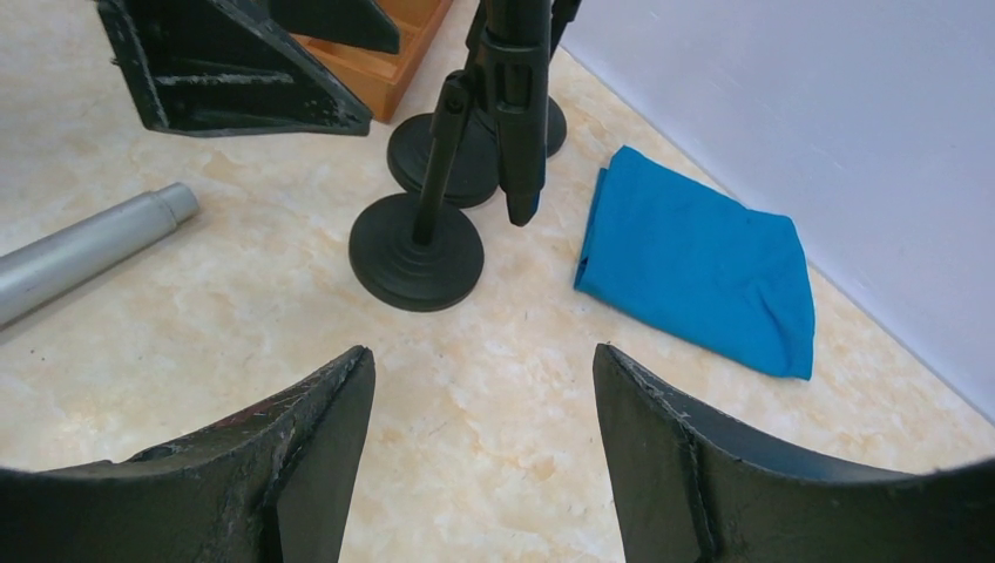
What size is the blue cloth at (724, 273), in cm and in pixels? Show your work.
Real size ≈ 24.0 cm
Opposite edges: (591, 214), (815, 314)
Size in the image = √((815 − 591)² + (314 − 214)²) = 245 px
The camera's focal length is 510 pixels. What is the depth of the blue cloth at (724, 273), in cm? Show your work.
Distance = focal length × real size ÷ size in the image = 510 × 24.0 ÷ 245 = 50.0 cm
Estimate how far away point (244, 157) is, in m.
0.43
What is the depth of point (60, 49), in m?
0.43
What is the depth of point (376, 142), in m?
0.48
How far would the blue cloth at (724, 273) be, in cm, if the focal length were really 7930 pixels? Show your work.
Distance = focal length × real size ÷ size in the image = 7930 × 24.0 ÷ 245 = 776.8 cm
